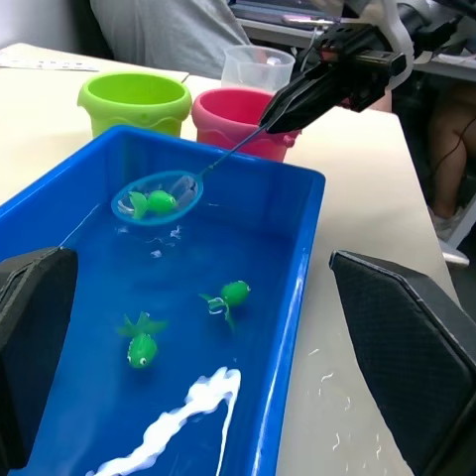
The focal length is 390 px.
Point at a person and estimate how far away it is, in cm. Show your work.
Pixel: (169, 30)
Edge pixels: (105, 39), (249, 39)
Size in the image = 249 - 105 = 144 px
Physical size ≈ 33.3 cm
Distance from the camera = focal length × physical size / size in the image = 390 × 33.3 / 144 = 90.2 cm
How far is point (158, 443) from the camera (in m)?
0.20
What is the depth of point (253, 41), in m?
1.07
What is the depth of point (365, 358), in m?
0.08
